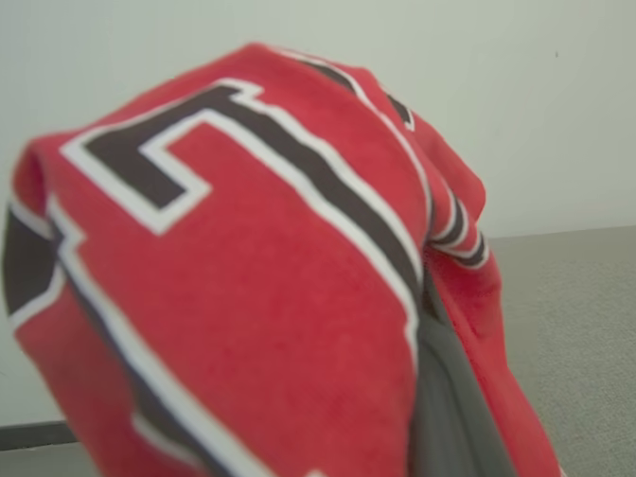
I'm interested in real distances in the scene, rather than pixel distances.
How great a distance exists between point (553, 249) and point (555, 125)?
0.635 feet

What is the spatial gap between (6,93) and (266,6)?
0.33m

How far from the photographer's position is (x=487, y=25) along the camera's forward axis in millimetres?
560

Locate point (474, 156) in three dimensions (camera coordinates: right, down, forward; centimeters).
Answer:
(21.9, -11.5, 63.3)

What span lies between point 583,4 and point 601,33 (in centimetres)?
4.7

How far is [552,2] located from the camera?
0.55m

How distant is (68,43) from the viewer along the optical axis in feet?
1.81

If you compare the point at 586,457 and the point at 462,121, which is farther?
the point at 462,121

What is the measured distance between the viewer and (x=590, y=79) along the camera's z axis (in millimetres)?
592

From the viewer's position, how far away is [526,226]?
2.244 ft

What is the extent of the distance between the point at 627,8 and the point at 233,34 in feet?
1.63

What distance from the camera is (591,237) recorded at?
564 mm

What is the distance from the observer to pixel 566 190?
660 mm

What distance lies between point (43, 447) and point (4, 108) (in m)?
0.55

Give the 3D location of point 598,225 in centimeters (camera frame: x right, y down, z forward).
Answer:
(43.7, -2.0, 68.9)

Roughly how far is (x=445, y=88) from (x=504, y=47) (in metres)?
0.09

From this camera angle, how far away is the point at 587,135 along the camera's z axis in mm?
625

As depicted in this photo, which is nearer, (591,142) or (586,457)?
(586,457)

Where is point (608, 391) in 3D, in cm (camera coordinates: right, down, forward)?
(21.2, 11.2, 32.2)

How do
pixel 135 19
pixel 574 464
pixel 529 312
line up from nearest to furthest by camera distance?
1. pixel 574 464
2. pixel 529 312
3. pixel 135 19

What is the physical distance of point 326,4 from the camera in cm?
54.4

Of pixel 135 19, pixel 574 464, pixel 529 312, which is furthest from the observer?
pixel 135 19
